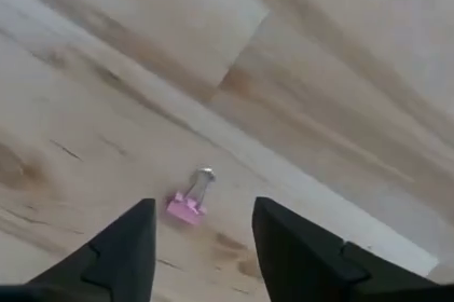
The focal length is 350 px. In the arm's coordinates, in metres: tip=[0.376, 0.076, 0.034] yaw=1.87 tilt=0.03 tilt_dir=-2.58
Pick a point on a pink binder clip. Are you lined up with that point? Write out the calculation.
Pink binder clip: at (186, 207)
Spot straight below the gripper: (203, 164)
Gap right in the image ≈ -0.007 m
Gap up in the image ≈ -0.021 m
Image right, in the arm's axes = (cos(yaw), sin(yaw)) = (cos(1.87), sin(1.87)) = (-0.295, 0.956)
Image up, in the arm's axes = (-sin(yaw), cos(yaw)) = (-0.956, -0.295)
Move = gap right × image right + gap up × image up = -0.007 × (-0.295, 0.956) + (-0.021) × (-0.956, -0.295) = (0.022, 0.000) m
Target = tip + move = (0.376, 0.076) + (0.022, 0.000) = (0.398, 0.076) m
Length of the move = √(0.022² + 0.000²) = 0.022 m
Lined up (within 0.02 m)? 0.022 ≥ 0.02, so no
